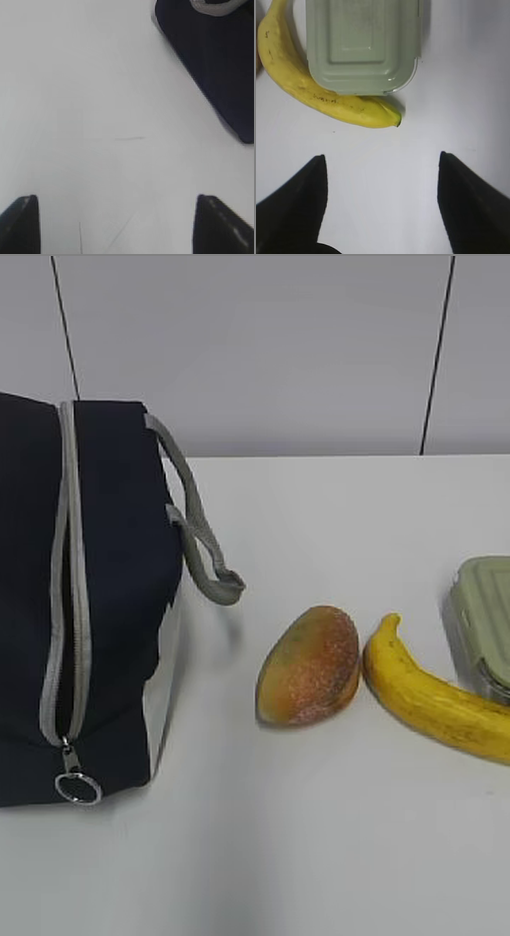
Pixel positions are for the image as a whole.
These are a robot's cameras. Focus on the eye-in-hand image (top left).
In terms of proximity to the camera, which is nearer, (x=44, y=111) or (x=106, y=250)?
(x=106, y=250)

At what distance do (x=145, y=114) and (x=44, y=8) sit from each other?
0.274m

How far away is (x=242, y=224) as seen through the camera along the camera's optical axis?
9.9cm

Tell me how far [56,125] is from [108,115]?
68 millimetres

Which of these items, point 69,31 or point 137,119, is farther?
point 69,31

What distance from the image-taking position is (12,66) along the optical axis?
548 mm

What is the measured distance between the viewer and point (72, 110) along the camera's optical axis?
1.624ft

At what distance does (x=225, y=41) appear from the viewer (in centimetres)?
42.7

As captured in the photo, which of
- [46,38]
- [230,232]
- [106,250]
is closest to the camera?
[230,232]

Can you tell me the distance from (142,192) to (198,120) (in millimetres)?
119

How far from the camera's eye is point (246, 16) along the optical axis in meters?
0.385

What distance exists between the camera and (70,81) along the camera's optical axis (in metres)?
0.525

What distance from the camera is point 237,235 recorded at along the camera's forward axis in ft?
0.305

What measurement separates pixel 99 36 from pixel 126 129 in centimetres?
17.8

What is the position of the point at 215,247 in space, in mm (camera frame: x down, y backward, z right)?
(30, -99, 22)

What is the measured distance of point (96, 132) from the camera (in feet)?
1.555

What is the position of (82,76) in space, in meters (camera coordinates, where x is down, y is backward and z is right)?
(-0.069, -0.529, -0.062)
